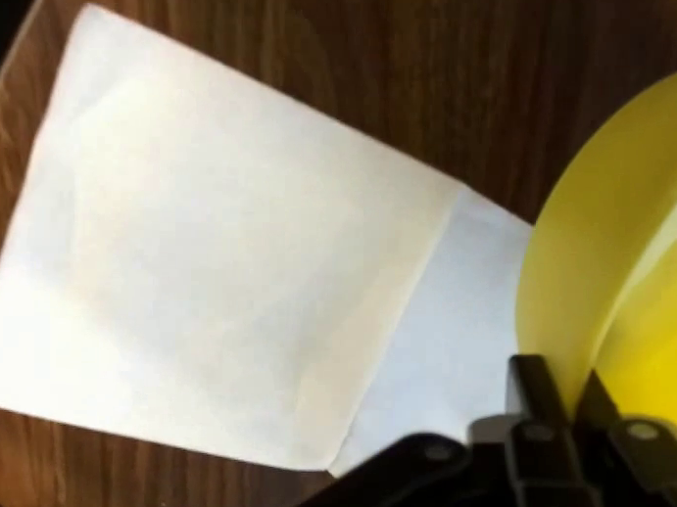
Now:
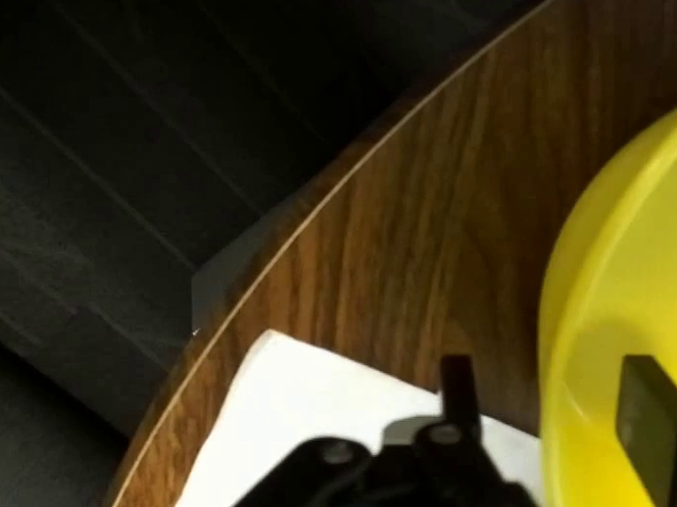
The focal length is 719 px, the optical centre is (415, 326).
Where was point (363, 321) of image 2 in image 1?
[199, 6]
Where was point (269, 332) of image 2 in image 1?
[95, 12]
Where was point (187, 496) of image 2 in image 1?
[30, 201]
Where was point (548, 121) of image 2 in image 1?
out of view
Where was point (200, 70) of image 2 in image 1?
out of view
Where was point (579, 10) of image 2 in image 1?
out of view
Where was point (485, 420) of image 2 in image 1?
[343, 130]
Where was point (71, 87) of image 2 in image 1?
out of view
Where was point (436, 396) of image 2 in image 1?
[288, 100]
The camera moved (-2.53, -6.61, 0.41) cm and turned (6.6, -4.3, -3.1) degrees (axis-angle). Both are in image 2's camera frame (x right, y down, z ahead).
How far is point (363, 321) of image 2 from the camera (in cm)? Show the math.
In image 1: (199, 6)
Lens distortion: small
Corrected for the turn = (199, 6) rotated by (-6.6, 4.3, 3.1) degrees = (279, 97)
Disparity in y = 97 - 321 = -224 px
Pixels from centre = 97 - 326 = -229 px
Depth = (focal length * move down - pixels from centre * move ahead) / disparity = (719 * (-6.61) - (-229) * 0.41) / (-224) = (-4752.59 - (-93.89)) / (-224) = -4658.7 / (-224) = 20.8 cm
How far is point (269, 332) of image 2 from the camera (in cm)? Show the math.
In image 1: (95, 12)
Lens distortion: small
Corrected for the turn = (95, 12) rotated by (-6.6, 4.3, 3.1) degrees = (183, 100)
Disparity in y = 100 - 332 = -232 px
Pixels from centre = 100 - 326 = -226 px
Depth = (focal length * move down - pixels from centre * move ahead) / disparity = (719 * (-6.61) - (-226) * 0.41) / (-232) = (-4752.59 - (-92.66)) / (-232) = -4659.93 / (-232) = 20.1 cm
